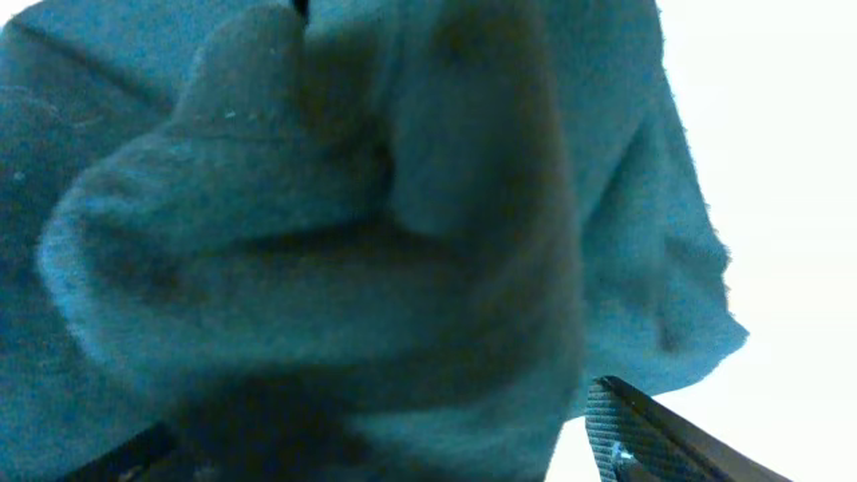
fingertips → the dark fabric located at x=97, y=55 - 5.0 inches
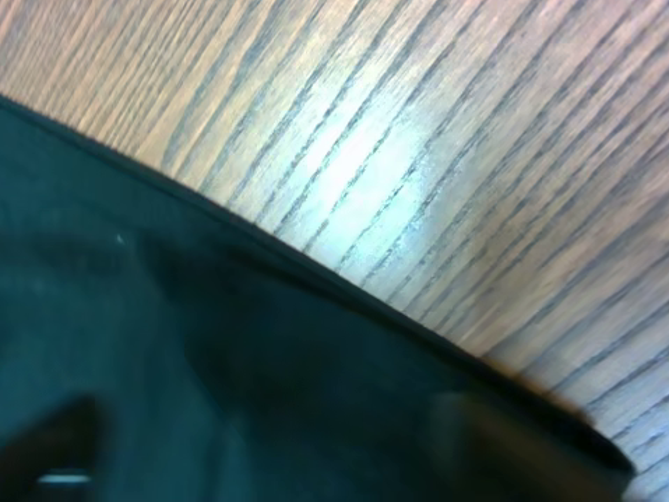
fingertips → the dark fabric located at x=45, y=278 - 5.1 inches
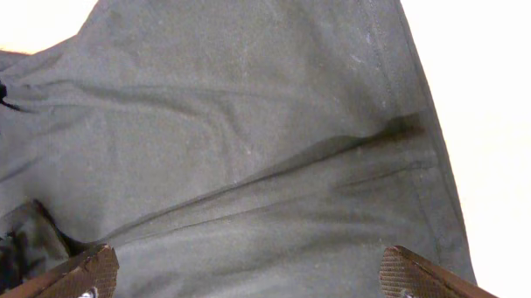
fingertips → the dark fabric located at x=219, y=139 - 6.4 inches
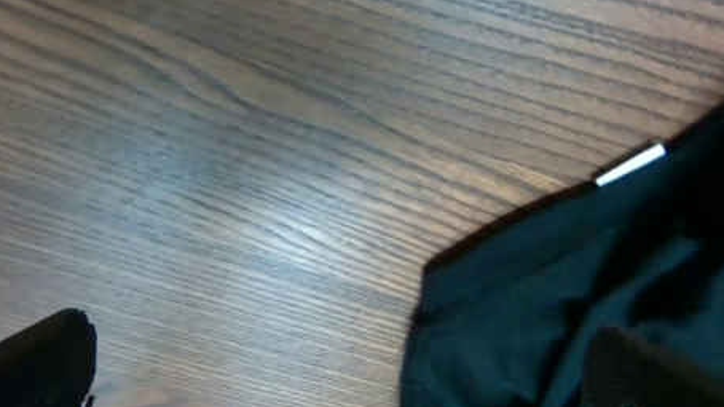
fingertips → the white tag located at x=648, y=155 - 6.0 inches
